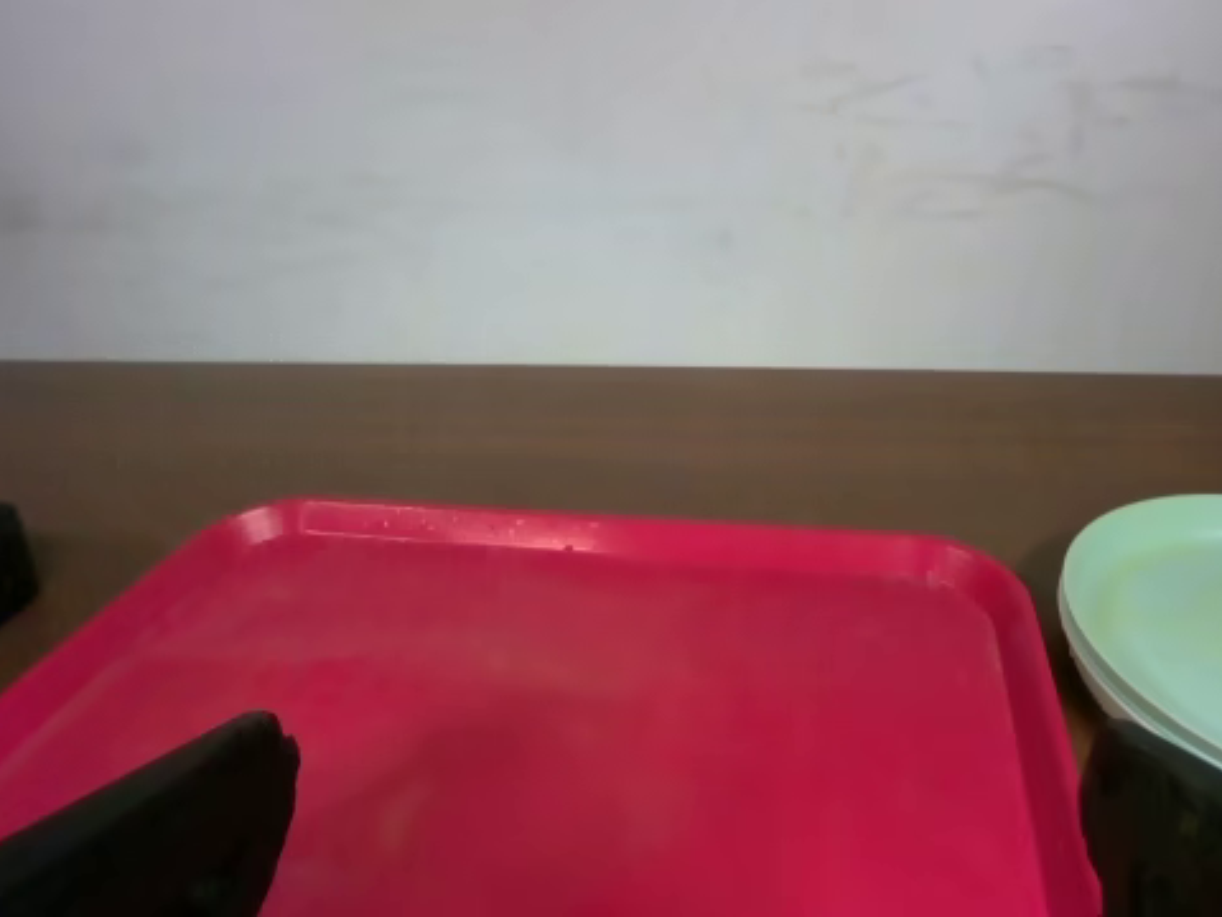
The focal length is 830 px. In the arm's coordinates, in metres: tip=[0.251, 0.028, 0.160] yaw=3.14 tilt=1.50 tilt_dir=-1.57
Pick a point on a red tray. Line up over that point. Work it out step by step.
Red tray: at (642, 717)
Where the gripper would land: below the picture
Gap right in the picture ≈ -0.026 m
Gap up in the picture ≈ 0.171 m
Picture right, in the arm's axes = (cos(yaw), sin(yaw)) = (cos(3.14), sin(3.14)) = (-1.000, 0.002)
Picture up, in the arm's axes = (-sin(yaw), cos(yaw)) = (-0.002, -1.000)
Move = gap right * picture right + gap up * picture up = -0.026 * (-1.000, 0.002) + 0.171 * (-0.002, -1.000) = (0.026, -0.171) m
Target = tip + move = (0.251, 0.028) + (0.026, -0.171) = (0.277, -0.143) m
Distance to move = sqrt(0.026^2 + (-0.171)^2) = 0.173 m
Lined up already (within 0.02 m)? 0.173 >= 0.02, so no
